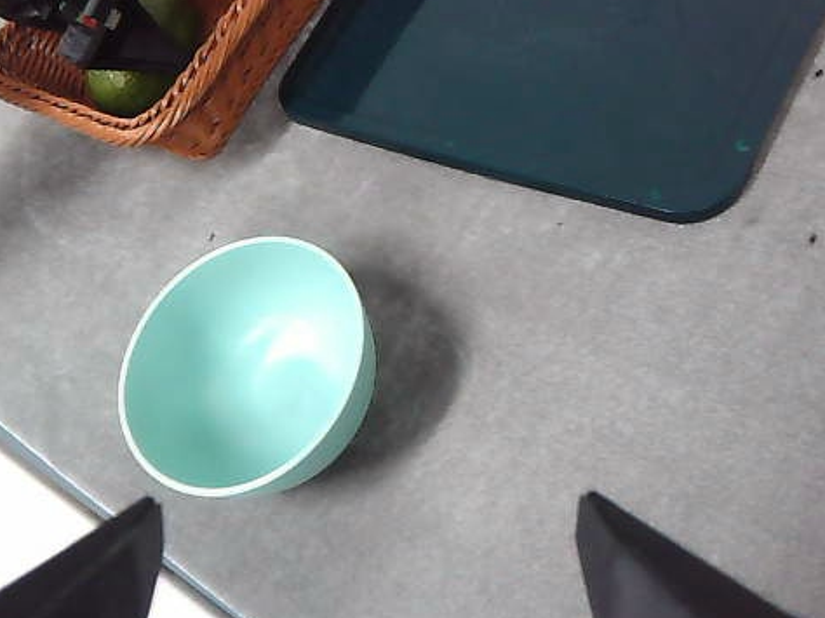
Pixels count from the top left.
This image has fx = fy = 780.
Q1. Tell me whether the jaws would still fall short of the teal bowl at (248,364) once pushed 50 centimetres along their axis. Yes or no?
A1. no

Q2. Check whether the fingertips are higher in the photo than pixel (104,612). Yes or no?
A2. yes

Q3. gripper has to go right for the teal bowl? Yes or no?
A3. no

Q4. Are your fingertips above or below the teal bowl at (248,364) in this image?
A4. below

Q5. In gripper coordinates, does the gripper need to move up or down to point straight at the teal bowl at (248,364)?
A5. down

